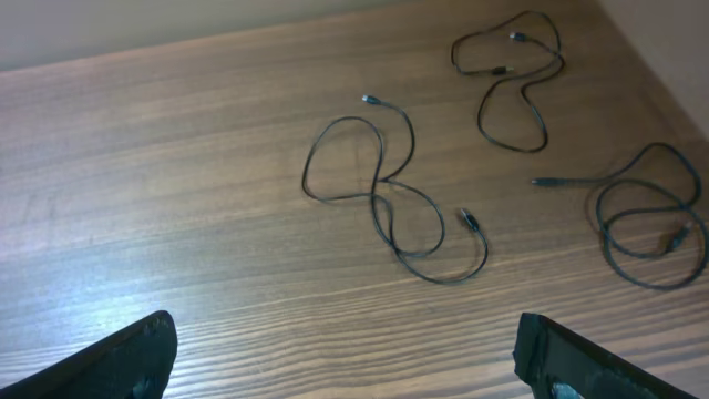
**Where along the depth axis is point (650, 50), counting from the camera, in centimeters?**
56.8 cm

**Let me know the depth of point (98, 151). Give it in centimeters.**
55.2 cm

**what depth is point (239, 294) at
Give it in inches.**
17.2 in

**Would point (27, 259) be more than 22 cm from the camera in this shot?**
Yes

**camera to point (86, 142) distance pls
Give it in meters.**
0.561 m

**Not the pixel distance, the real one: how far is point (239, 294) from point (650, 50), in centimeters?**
72.0 cm

